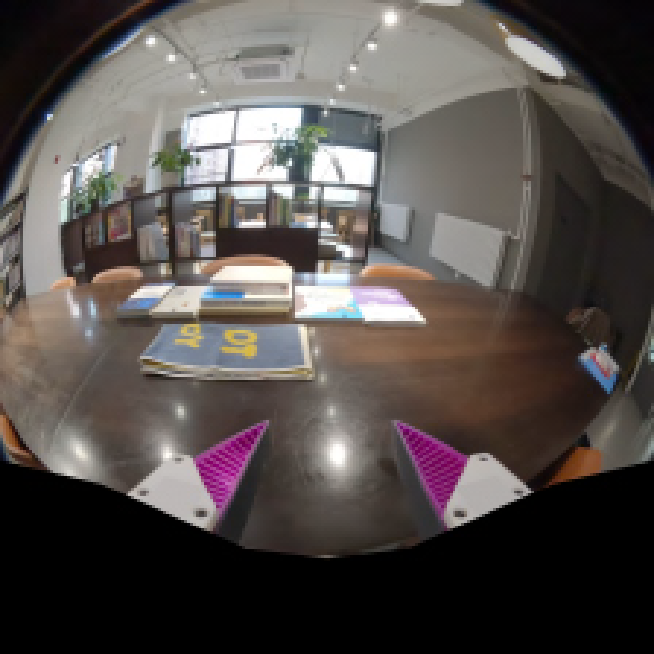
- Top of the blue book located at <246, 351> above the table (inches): 1.0
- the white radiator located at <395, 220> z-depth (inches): 191.3
